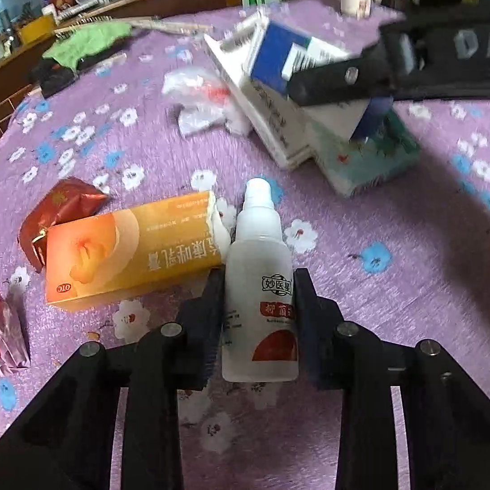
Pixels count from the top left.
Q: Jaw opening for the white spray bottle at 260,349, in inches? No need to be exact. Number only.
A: 1
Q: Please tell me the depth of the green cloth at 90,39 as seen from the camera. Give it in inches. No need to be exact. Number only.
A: 13
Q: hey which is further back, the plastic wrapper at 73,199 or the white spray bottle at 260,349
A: plastic wrapper
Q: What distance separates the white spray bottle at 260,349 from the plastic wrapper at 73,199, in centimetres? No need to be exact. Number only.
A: 14
